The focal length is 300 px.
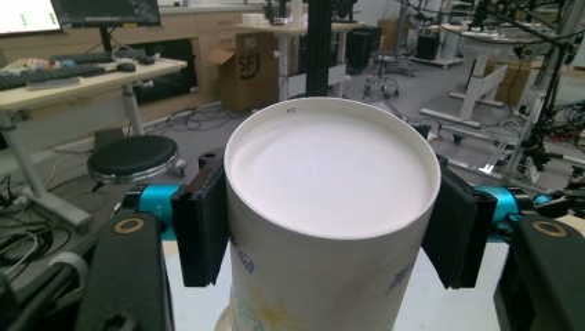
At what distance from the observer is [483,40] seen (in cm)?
128.0

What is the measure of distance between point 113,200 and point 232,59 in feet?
4.504

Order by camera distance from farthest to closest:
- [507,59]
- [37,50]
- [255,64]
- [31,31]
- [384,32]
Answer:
1. [384,32]
2. [507,59]
3. [255,64]
4. [37,50]
5. [31,31]

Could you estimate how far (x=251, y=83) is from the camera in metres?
2.499

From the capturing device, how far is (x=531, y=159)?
1540mm

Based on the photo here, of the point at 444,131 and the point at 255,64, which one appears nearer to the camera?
the point at 444,131

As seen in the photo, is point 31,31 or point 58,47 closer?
point 31,31

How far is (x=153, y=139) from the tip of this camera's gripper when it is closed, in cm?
122.9

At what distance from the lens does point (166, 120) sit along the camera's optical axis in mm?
2449

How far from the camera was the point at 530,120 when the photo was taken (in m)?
1.515

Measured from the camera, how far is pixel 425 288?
372mm

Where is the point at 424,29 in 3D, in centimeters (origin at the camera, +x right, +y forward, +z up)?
(201.3, 450.7, 203.9)

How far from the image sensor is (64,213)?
1.343m

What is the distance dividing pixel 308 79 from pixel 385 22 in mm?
3881

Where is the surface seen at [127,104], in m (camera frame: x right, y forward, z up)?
(-0.919, 1.667, 0.336)

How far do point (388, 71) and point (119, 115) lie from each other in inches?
135.19

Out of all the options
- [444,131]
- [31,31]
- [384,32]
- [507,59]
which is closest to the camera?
[31,31]

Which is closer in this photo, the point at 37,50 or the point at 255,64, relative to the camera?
the point at 37,50

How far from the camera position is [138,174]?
101.9 centimetres

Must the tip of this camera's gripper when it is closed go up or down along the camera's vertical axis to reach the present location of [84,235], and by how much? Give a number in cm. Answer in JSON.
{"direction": "down", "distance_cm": 31.1}

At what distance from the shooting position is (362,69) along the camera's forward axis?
392.3cm

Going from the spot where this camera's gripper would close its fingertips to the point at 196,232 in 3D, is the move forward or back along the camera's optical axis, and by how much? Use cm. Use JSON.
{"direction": "back", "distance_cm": 3.7}

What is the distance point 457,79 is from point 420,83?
24.03 inches

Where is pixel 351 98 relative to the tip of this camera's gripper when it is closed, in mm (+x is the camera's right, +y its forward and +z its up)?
(570, 2805, 644)

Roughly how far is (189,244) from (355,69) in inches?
162.34

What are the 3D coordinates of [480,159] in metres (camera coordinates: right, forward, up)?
(1.249, 1.960, 0.031)

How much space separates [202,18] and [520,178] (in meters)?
2.505
